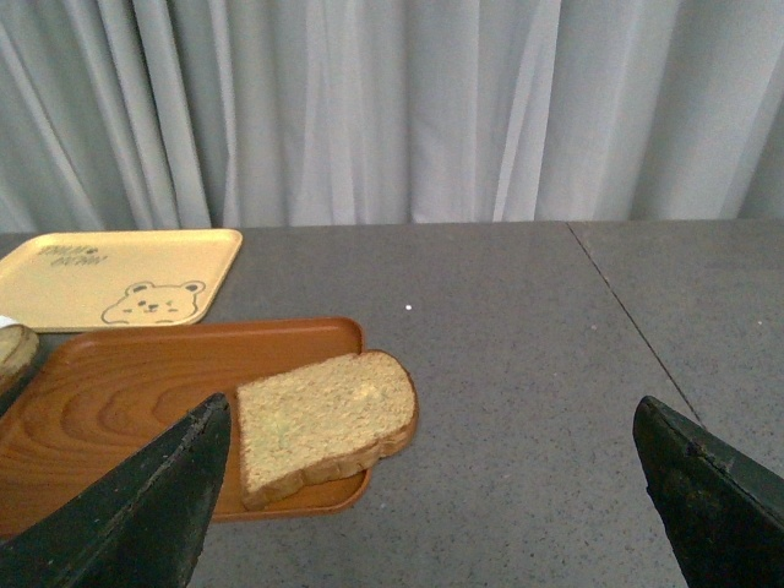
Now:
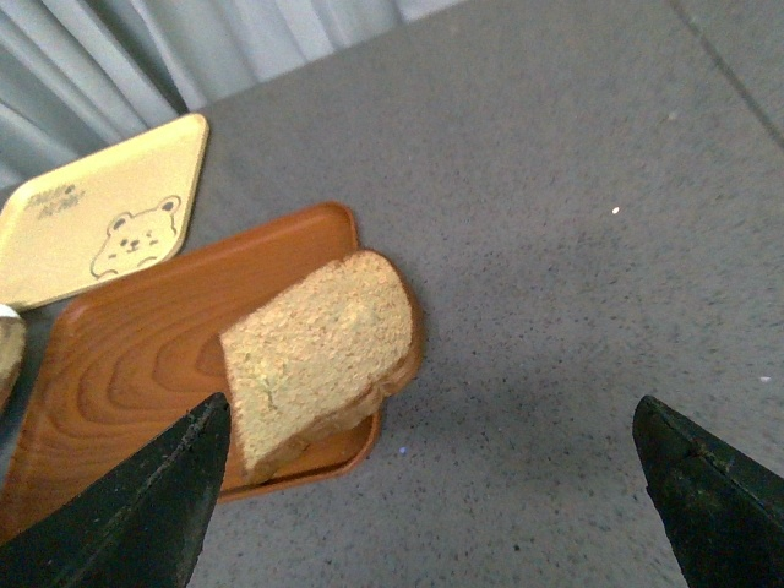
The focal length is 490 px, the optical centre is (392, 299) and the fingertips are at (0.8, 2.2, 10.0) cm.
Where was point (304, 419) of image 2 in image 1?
[312, 458]
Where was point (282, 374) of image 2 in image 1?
[295, 423]
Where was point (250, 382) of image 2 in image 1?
[262, 426]
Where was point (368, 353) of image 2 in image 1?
[376, 418]
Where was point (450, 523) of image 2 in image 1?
[419, 565]
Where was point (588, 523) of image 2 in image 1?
[529, 576]
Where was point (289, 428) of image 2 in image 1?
[297, 463]
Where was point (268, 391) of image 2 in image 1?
[280, 434]
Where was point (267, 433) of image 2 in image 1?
[275, 465]
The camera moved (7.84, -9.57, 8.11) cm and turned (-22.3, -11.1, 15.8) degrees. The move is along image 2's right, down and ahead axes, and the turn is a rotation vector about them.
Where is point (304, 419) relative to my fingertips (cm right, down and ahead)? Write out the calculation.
Match in image 1: (312, 458)
Lens distortion: small
Corrected for the turn = (312, 458) rotated by (22.3, 11.1, -15.8) degrees = (427, 265)
Parallax in y = 265 - 419 = -154 px
Pixels from centre = 265 - 299 = -34 px
Depth = (focal length * move down - pixels from centre * move ahead) / parallax = (490 * (-9.57) - (-34) * 8.11) / (-154) = (-4689.3 - (-275.74)) / (-154) = -4413.56 / (-154) = 28.7 cm
Right of the camera = (x - centre x) * depth / focal length = (304 - 392) * 28.7 / 490 = -5.2 cm
Down from the camera = (y - centre y) * depth / focal length = (419 - 299) * 28.7 / 490 = 7.0 cm
From the fingertips = (right, down, depth) - fingertips = (-5.2, 7.0, 28.7) - (0.8, 2.2, 10.0) = (-6.0, 4.8, 18.7) cm
Between the fingers? no
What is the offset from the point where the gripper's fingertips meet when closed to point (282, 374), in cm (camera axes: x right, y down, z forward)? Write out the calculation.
Match in image 1: (295, 423)
Lens distortion: small
Corrected for the turn = (295, 423) rotated by (22.3, 11.1, -15.8) degrees = (402, 239)
Parallax in y = 239 - 374 = -135 px
Pixels from centre = 239 - 299 = -60 px
Depth = (focal length * move down - pixels from centre * move ahead) / parallax = (490 * (-9.57) - (-60) * 8.11) / (-135) = (-4689.3 - (-486.6)) / (-135) = -4202.7 / (-135) = 31.1 cm
Right of the camera = (x - centre x) * depth / focal length = (282 - 392) * 31.1 / 490 = -7.0 cm
Down from the camera = (y - centre y) * depth / focal length = (374 - 299) * 31.1 / 490 = 4.8 cm
From the fingertips = (right, down, depth) - fingertips = (-7.0, 4.8, 31.1) - (0.8, 2.2, 10.0) = (-7.8, 2.6, 21.1) cm
Between the fingers? no
